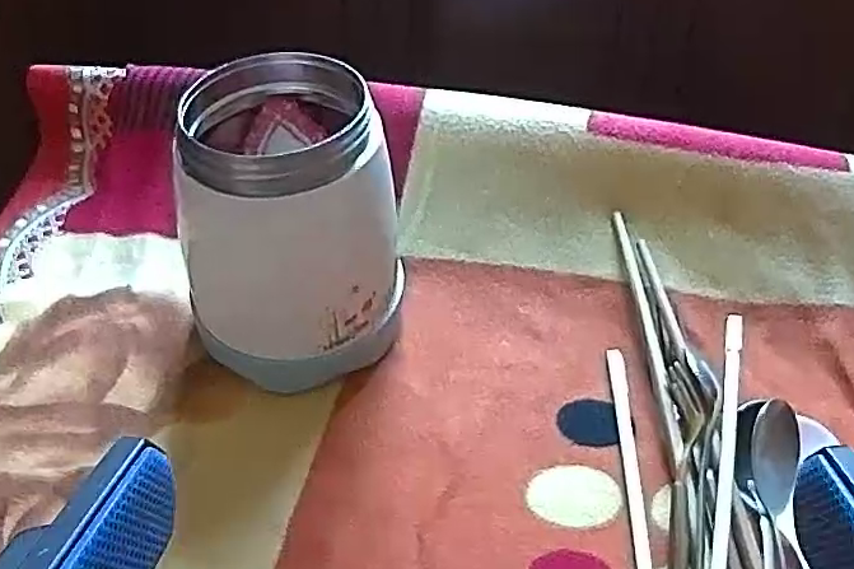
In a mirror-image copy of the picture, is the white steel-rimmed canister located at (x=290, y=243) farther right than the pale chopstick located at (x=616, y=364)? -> Yes
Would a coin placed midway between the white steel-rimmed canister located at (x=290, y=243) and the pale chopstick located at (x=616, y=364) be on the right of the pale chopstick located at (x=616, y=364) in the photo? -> No
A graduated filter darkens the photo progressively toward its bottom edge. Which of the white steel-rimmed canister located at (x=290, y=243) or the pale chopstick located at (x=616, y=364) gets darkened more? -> The pale chopstick
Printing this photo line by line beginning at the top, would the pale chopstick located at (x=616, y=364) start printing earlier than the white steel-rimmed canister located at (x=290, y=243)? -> No
